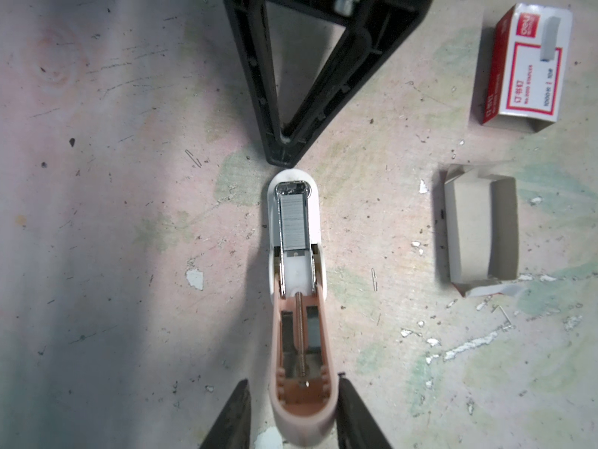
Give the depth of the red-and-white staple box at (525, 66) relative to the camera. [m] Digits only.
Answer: 0.136
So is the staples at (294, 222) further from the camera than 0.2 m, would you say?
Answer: No
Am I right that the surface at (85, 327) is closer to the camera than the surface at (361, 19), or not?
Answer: No
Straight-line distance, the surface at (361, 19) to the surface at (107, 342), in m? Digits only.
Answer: 0.186
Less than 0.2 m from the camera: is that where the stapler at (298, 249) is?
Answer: Yes
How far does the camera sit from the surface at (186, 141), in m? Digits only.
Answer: 0.146
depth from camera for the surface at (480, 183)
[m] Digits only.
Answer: 0.141
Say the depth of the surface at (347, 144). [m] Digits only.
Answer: 0.147
